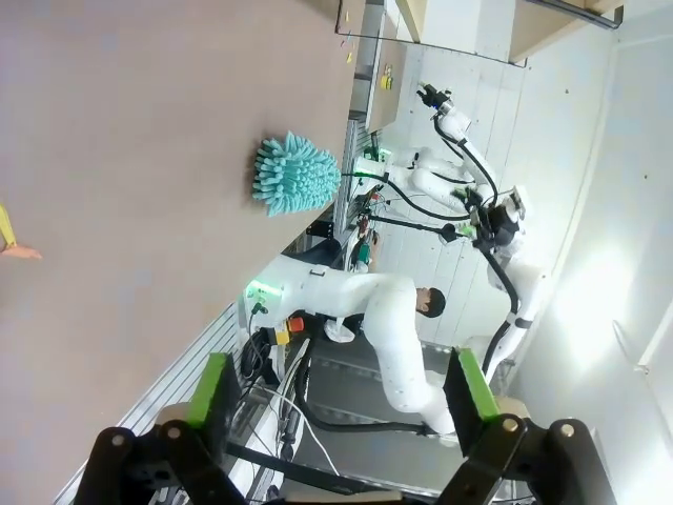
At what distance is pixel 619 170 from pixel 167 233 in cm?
325.6

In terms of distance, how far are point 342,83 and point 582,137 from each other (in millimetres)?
3020

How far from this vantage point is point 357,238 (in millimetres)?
2523

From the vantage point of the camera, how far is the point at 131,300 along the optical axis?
0.294 metres

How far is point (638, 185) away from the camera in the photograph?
2135mm

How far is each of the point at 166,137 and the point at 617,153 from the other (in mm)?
3333

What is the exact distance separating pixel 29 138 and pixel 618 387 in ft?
9.962

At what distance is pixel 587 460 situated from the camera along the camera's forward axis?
0.076 meters

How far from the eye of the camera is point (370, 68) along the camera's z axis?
62.04 inches

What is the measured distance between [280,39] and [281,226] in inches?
11.69

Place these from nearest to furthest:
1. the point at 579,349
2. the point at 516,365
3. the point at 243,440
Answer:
the point at 243,440
the point at 579,349
the point at 516,365

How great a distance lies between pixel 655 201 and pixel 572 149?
108.1 centimetres

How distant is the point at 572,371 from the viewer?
8.913 ft

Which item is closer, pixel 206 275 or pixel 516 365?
pixel 206 275

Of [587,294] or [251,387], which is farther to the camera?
[587,294]

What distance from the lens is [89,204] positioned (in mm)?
228

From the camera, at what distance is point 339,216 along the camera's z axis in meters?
2.142

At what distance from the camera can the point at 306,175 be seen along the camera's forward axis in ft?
1.680

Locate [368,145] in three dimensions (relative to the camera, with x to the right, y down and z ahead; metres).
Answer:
(0.188, -0.655, 2.153)

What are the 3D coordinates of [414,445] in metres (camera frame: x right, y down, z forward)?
(0.603, 1.438, 2.645)

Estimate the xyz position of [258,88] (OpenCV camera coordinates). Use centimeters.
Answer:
(-9.5, -20.6, 42.7)

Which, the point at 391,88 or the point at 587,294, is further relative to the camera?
the point at 587,294

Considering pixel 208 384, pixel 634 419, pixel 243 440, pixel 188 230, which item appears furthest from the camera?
pixel 634 419
